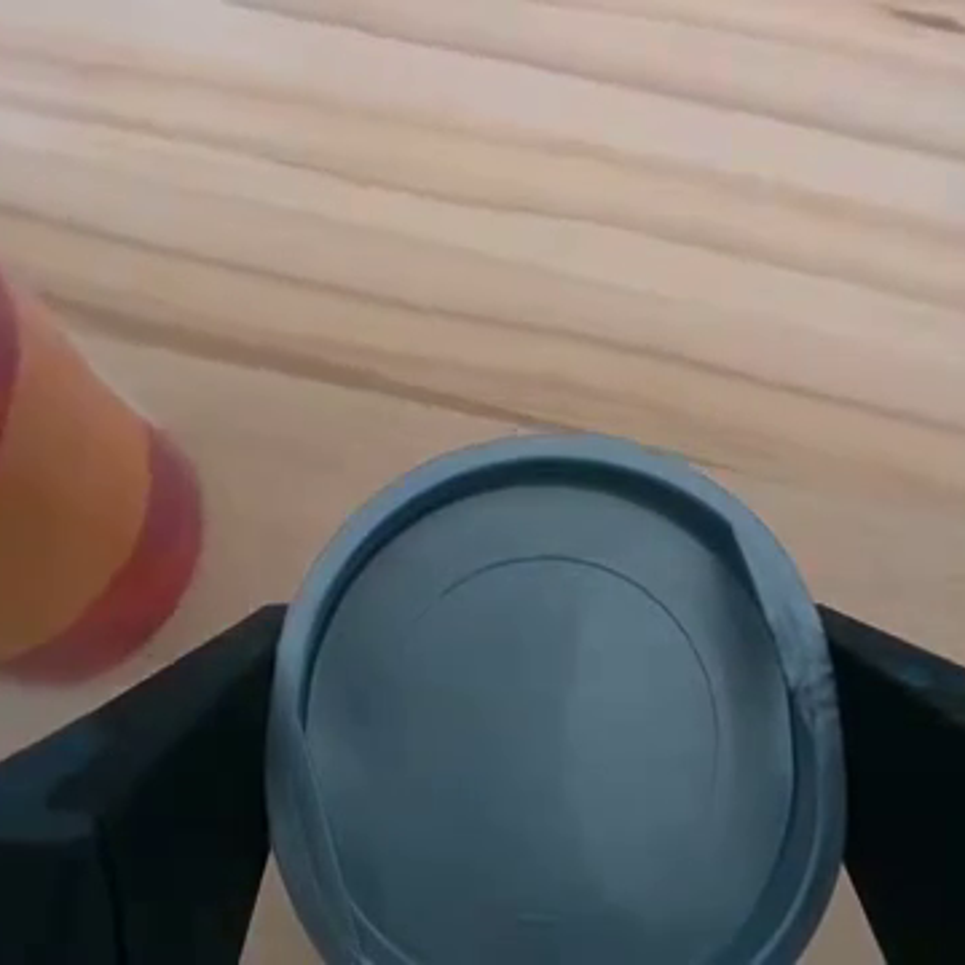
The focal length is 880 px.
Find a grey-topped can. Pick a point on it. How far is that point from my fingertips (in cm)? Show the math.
Where the fingertips would meet: at (552, 636), depth ≈ 10.9 cm
Grey-topped can: at (556, 754), depth ≈ 9.4 cm
Ahead = object depth - fingertip depth = 9.4 - 10.9 = -1.5 cm
Right of the fingertips ≈ -0.1 cm
Down from the fingertips ≈ 1.0 cm
Distance = √(ahead² + right² + down²) = √((-1.5)² + (-0.1)² + 1.0²) = 1.8 cm
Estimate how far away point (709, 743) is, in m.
0.09
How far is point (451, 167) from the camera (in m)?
0.27
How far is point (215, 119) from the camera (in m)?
0.28
